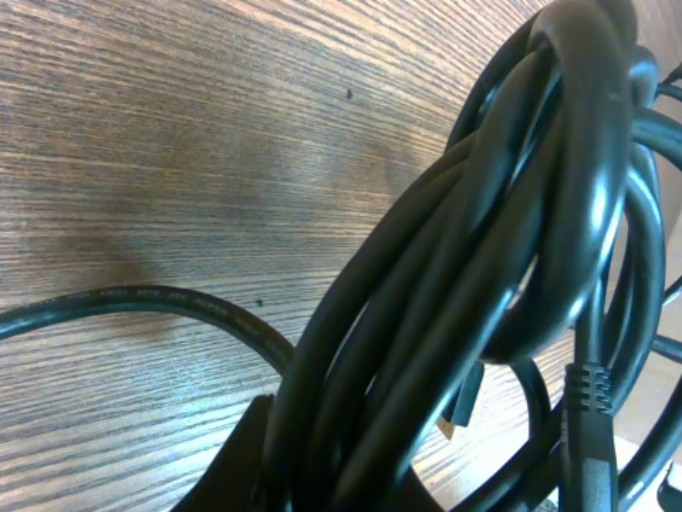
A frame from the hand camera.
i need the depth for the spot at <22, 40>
Depth: 9.4 cm.
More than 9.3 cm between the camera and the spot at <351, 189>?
yes
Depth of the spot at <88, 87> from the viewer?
It's 10.6 cm away.
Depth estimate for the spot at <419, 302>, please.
7.0 cm, roughly.
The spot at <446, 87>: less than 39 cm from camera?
yes
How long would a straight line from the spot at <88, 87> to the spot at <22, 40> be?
Roughly 1.6 cm in a straight line.
